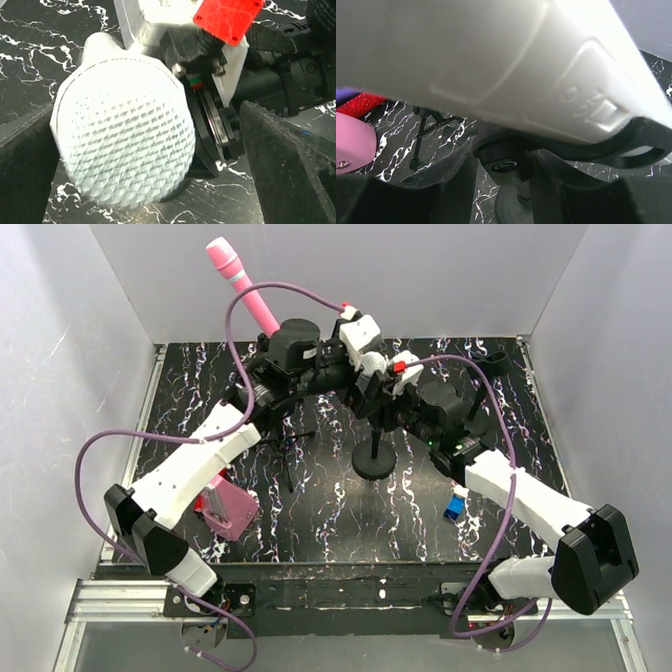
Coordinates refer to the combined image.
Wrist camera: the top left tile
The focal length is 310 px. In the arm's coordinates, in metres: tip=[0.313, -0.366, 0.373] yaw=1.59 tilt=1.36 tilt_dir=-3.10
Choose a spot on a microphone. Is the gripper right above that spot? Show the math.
Microphone: pixel (124, 127)
Going straight down, the gripper lands at: (169, 191)
Error right in the image ≈ -0.004 m
Error up in the image ≈ -0.027 m (measured in the arm's xy plane; from this camera angle, the point appears above the landing spot)
Image right, in the arm's axes = (cos(yaw), sin(yaw)) = (cos(1.59), sin(1.59)) = (-0.019, 1.000)
Image up, in the arm's axes = (-sin(yaw), cos(yaw)) = (-1.000, -0.019)
Move = error right × image right + error up × image up = -0.004 × (-0.019, 1.000) + (-0.027) × (-1.000, -0.019) = (0.027, -0.003) m
New position = tip + move = (0.313, -0.366) + (0.027, -0.003) = (0.340, -0.369) m
Length of the move = √(0.027² + (-0.003)²) = 0.027 m
Lined up (within 0.02 m)? 0.027 ≥ 0.02, so no
